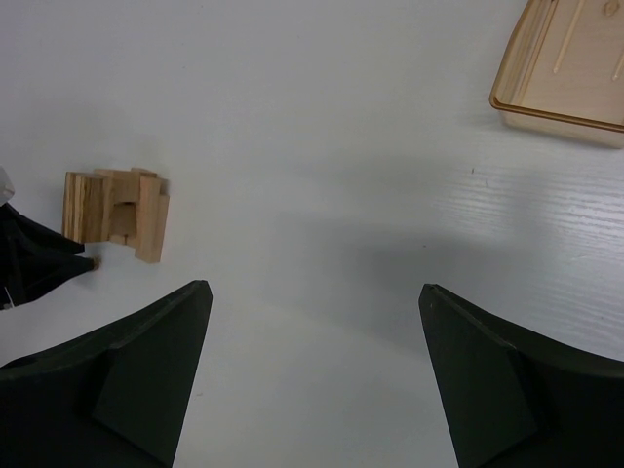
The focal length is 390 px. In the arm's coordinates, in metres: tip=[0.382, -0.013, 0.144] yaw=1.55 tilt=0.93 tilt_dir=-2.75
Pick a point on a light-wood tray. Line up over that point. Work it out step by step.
Light-wood tray: at (560, 80)
Spot straight below the gripper: (412, 261)
Error right in the image ≈ 0.095 m
Error up in the image ≈ 0.118 m
Image right, in the arm's axes = (cos(yaw), sin(yaw)) = (cos(1.55), sin(1.55)) = (0.021, 1.000)
Image up, in the arm's axes = (-sin(yaw), cos(yaw)) = (-1.000, 0.021)
Move = error right × image right + error up × image up = 0.095 × (0.021, 1.000) + 0.118 × (-1.000, 0.021) = (-0.116, 0.097) m
Goal = tip + move = (0.382, -0.013) + (-0.116, 0.097) = (0.266, 0.084) m
Length of the move = √((-0.116)² + 0.097²) = 0.151 m
Lined up to begin with (within 0.02 m)? 0.151 ≥ 0.02, so no
